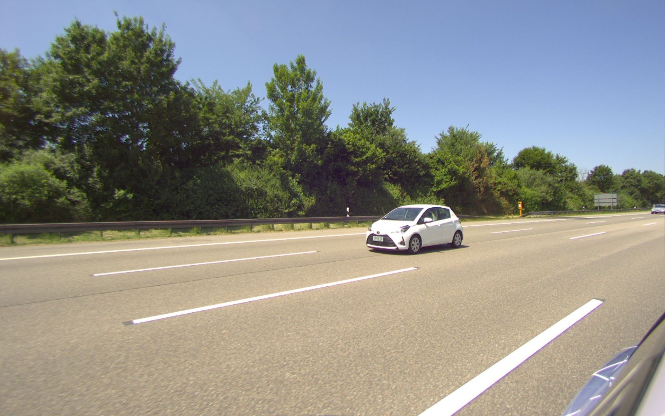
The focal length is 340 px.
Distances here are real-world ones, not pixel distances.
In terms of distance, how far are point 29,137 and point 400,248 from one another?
2132 cm

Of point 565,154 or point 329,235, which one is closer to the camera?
point 329,235

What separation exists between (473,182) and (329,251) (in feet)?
124

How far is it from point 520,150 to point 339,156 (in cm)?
4636

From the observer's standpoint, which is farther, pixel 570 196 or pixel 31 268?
pixel 570 196

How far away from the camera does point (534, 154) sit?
62.1 m

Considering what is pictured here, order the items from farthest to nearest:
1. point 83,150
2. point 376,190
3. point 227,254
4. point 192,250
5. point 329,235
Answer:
point 376,190
point 83,150
point 329,235
point 192,250
point 227,254

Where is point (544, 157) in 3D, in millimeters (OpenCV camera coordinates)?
(38972, -7960, 61893)

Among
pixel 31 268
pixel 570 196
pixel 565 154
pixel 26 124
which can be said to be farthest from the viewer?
pixel 565 154

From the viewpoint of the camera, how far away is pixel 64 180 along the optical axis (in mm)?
19485

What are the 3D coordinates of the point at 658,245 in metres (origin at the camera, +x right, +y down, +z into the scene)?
(12.38, 1.50, 12.87)

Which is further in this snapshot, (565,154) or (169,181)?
(565,154)

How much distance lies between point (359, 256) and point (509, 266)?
151 inches

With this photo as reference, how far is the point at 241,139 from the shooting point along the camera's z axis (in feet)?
97.7

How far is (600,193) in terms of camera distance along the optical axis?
7072cm

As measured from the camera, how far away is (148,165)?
20975 millimetres

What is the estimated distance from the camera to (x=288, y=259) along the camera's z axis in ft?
30.1

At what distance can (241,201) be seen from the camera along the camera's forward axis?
24037mm

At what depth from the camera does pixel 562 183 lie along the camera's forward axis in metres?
69.8

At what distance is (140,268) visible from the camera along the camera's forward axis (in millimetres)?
7768

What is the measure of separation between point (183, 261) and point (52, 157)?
15119 millimetres

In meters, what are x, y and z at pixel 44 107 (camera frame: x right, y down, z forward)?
(-15.85, -5.18, 19.21)

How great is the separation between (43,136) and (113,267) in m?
19.6
